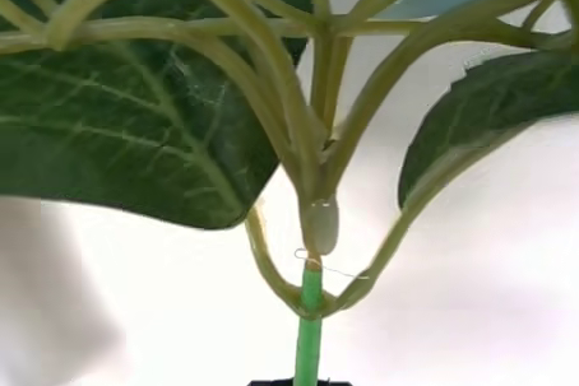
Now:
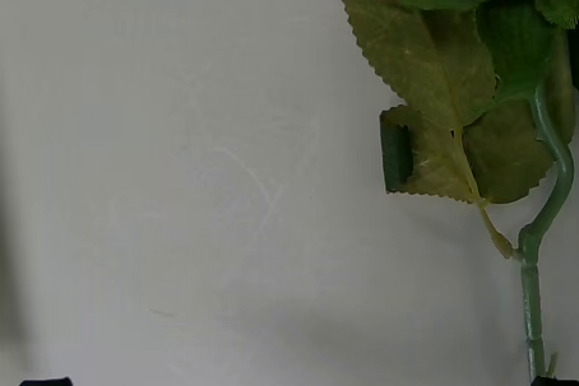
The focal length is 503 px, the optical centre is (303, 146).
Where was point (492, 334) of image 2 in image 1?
out of view
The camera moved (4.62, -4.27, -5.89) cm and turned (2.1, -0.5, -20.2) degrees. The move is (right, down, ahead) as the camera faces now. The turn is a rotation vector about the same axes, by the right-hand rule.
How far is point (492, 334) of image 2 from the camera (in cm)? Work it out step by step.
In image 1: out of view, so can't triangulate
Depth by eye ~ 18.6 cm
